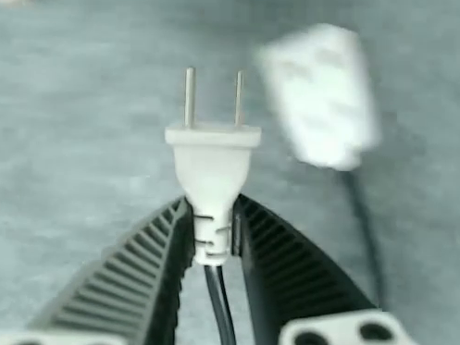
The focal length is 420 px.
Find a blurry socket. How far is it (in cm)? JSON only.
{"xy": [318, 96], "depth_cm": 15.4}
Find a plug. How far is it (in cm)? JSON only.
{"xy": [213, 155], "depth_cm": 11.4}
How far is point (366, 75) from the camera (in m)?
0.172
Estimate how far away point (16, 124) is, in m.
0.173
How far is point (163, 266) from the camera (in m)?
0.094
